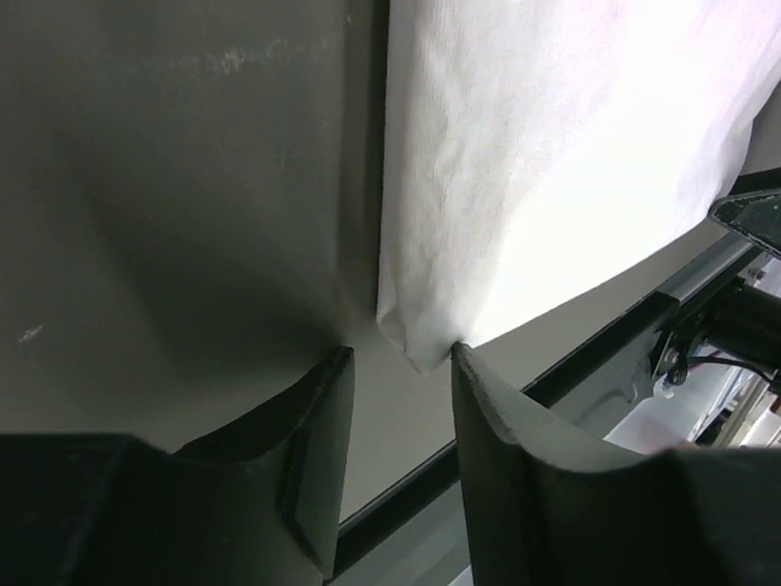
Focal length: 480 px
Relative to the end effector, the white cloth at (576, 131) falls on the right.
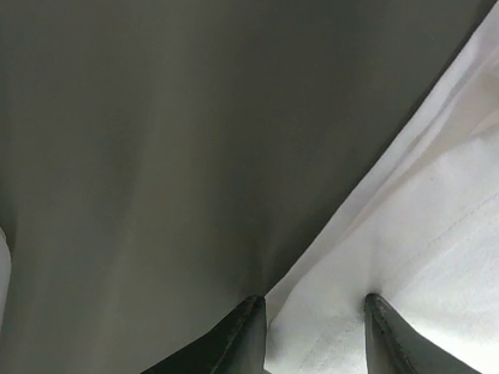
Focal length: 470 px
Relative to the end effector, the white cloth at (487, 224) falls on the right.
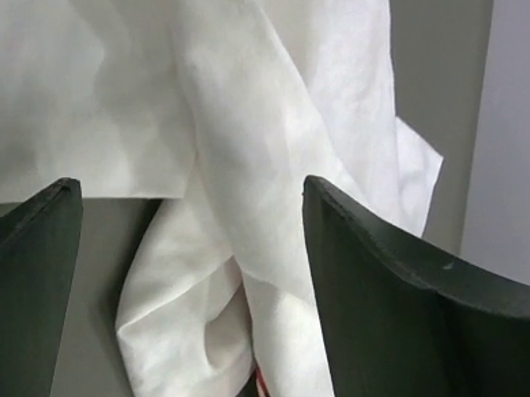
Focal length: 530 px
Relative to the end effector, the white cloth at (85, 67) falls on the left.
